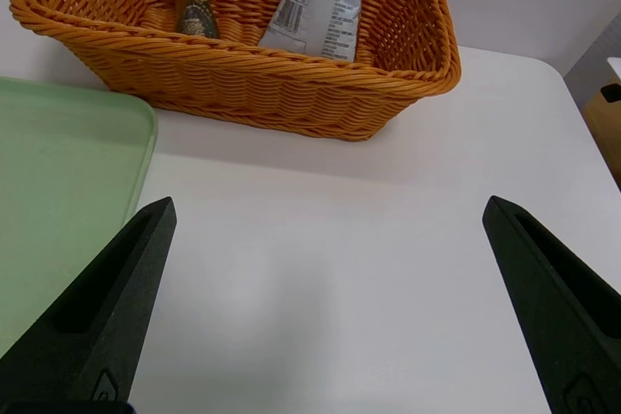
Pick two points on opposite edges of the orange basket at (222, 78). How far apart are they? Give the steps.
Actual span ~ 26.2 cm
Edge pixels: (92, 70), (460, 70)
Span in pixels = 460 - 92 = 368 px
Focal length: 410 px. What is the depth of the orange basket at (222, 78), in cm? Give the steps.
Distance = focal length * actual span / span in pixels = 410 * 26.2 / 368 = 29.2 cm
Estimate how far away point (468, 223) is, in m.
0.32
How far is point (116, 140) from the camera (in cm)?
31.1
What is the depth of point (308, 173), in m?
0.32
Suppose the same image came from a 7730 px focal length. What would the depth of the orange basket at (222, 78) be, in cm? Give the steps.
Distance = focal length * actual span / span in pixels = 7730 * 26.2 / 368 = 550.3 cm
